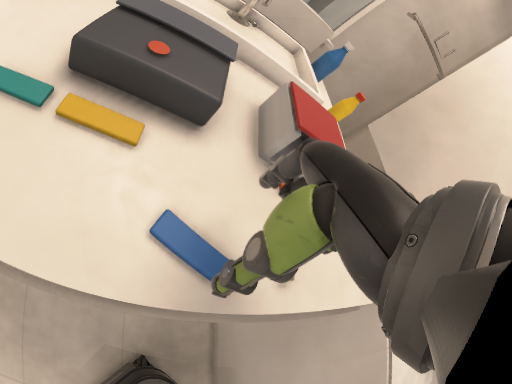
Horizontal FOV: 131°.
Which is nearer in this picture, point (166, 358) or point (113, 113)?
point (113, 113)

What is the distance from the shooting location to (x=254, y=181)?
0.299 meters

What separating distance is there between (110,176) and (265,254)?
164 millimetres

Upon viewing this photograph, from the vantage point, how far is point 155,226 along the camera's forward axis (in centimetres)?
18.2

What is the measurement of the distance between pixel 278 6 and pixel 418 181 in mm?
953

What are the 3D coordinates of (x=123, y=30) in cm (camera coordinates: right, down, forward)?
(-15.5, -18.9, 18.2)

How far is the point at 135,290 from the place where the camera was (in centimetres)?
15.4

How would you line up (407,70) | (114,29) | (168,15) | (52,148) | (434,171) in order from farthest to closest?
(407,70), (434,171), (168,15), (114,29), (52,148)

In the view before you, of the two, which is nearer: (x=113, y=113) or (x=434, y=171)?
(x=113, y=113)

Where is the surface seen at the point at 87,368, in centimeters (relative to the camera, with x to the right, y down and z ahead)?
(-68.5, 71.8, 52.0)

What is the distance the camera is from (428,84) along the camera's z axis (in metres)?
1.182

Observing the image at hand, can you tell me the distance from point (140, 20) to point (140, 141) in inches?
6.85

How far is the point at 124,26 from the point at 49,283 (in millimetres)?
289

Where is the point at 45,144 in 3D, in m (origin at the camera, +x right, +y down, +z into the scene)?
(-0.194, -0.044, 0.138)

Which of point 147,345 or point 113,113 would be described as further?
point 147,345

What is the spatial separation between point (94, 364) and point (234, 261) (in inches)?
40.15

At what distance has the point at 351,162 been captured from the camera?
9.1 centimetres

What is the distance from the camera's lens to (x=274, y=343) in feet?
2.177

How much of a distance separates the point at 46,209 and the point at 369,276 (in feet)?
0.713

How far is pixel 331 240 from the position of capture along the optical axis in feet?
0.294

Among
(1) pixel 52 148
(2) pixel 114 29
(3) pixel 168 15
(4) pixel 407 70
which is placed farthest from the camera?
(4) pixel 407 70

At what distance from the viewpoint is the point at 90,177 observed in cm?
16.3

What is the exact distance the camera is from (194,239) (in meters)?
0.202
